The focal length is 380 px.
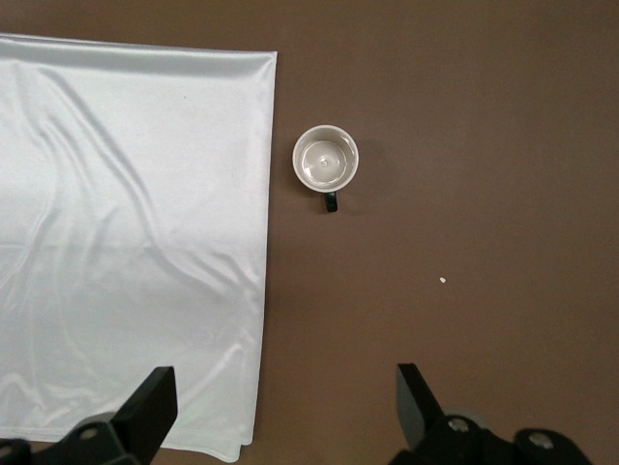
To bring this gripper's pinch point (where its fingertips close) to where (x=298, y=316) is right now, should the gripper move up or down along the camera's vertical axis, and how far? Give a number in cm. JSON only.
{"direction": "down", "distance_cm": 8.2}

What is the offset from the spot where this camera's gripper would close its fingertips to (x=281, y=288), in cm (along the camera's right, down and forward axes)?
(-4.0, 3.3, 48.0)

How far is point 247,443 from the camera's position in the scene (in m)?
0.673

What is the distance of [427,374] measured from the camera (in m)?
0.654

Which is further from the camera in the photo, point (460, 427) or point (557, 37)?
point (557, 37)

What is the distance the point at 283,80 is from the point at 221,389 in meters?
0.542

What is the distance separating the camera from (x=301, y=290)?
64.3 centimetres

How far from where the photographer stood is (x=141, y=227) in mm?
636

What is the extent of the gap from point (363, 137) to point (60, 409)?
2.371 feet

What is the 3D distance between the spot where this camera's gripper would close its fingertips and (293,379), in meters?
0.536

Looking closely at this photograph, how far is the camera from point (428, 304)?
2.099ft

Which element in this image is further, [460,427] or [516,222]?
[516,222]

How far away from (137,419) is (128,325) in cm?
61.2

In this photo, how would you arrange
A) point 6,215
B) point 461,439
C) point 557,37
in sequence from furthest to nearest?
point 6,215, point 557,37, point 461,439

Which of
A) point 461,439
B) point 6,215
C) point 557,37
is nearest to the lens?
point 461,439

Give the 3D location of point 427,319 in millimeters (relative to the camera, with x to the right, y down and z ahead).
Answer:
(200, 146, 643)

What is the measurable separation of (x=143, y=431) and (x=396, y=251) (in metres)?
0.549

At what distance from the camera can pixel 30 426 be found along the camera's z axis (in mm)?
677

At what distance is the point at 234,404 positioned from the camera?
2.185 feet

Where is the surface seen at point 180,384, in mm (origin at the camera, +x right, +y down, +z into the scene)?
(-235, 268, 665)

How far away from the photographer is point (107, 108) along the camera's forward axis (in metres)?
0.615

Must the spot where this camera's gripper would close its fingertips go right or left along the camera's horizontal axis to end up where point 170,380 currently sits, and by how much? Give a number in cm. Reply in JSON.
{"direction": "left", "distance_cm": 4.4}

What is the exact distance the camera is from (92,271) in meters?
0.646

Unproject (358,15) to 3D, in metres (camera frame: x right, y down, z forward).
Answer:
(0.074, -0.349, 0.593)

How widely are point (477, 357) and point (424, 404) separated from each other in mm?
610

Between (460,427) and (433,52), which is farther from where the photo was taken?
(433,52)

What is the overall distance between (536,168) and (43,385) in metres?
0.937
